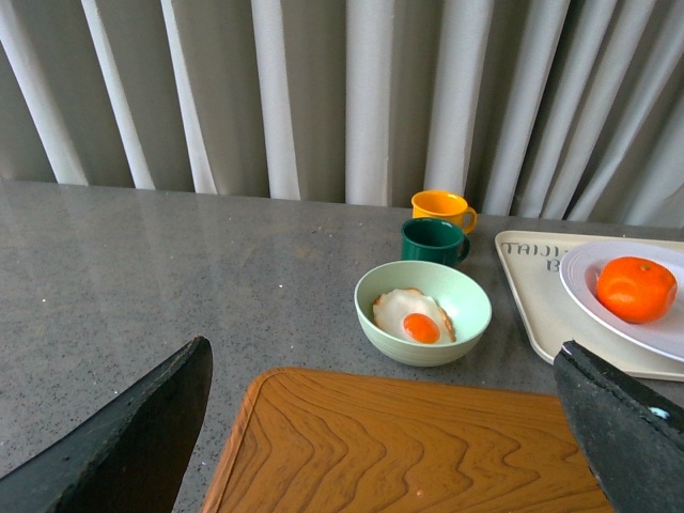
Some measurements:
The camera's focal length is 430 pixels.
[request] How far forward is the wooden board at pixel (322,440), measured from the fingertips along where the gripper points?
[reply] 138 millimetres.
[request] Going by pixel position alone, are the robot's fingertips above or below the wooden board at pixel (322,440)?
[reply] Above.
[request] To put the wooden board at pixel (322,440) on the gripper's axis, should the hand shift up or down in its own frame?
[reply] Down.
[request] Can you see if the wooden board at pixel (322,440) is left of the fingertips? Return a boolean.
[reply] True
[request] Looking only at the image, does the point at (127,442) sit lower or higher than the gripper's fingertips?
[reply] Lower.
